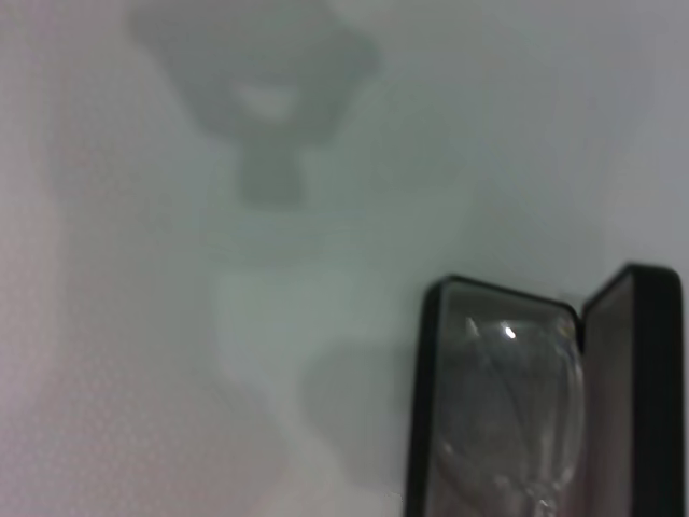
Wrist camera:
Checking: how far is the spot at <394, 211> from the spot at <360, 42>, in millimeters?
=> 81 millimeters
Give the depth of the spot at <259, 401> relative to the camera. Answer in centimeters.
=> 24.8 centimeters
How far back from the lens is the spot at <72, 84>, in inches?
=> 9.8 inches
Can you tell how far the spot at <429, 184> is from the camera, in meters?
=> 0.298 meters
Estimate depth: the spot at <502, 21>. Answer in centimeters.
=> 33.8 centimeters
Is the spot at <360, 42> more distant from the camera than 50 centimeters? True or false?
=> False
